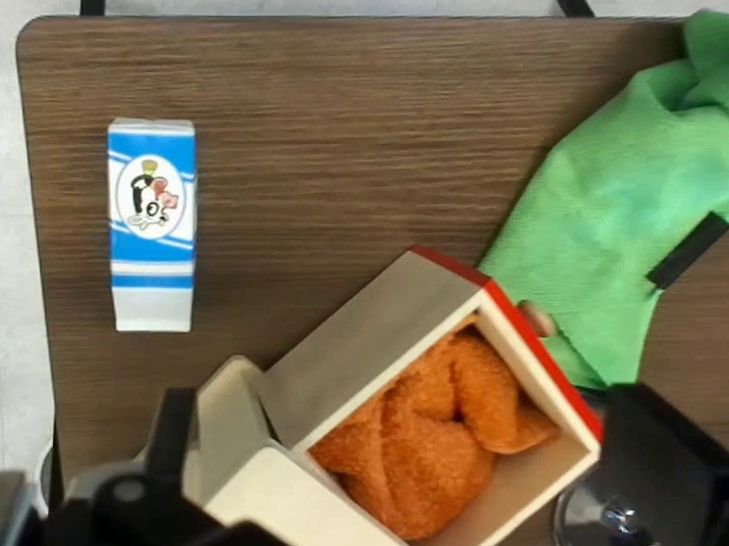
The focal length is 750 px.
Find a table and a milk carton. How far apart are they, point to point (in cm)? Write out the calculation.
Table: at (340, 156), depth ≈ 38.0 cm
Milk carton: at (150, 197), depth ≈ 33.2 cm
Offset in the image plane ≈ 9.3 cm
Depth offset = 38.0 − 33.2 = 4.8 cm
Straight-line distance = √(offset in the image plane² + depth offset²) = √(9.3² + 4.8²) = 10.5 cm
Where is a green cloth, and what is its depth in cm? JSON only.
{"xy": [644, 177], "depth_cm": 37.4}
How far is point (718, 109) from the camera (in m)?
0.348
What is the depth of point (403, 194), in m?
0.391
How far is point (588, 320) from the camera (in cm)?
43.1
